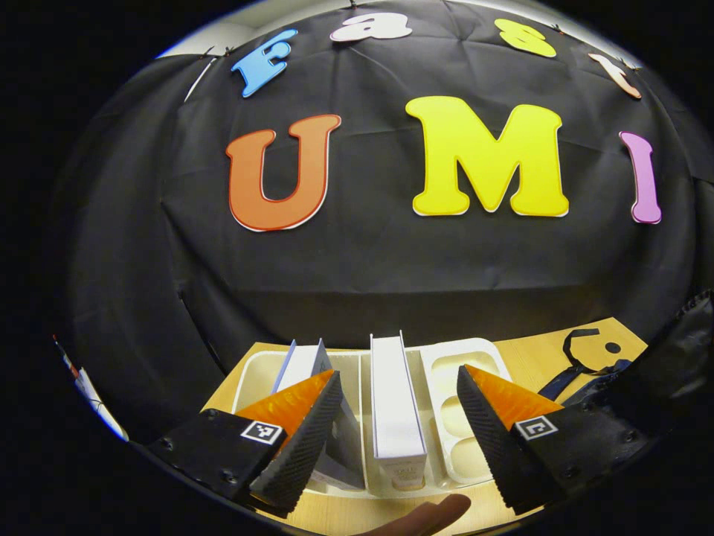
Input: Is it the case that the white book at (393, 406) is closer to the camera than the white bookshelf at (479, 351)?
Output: yes
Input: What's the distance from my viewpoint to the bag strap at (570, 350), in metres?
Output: 0.348 metres
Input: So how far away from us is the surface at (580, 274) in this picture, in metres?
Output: 0.360 metres
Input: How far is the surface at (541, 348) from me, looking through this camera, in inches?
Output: 15.7 inches
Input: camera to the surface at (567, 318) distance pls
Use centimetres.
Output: 40.9 centimetres
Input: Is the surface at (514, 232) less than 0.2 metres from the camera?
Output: no
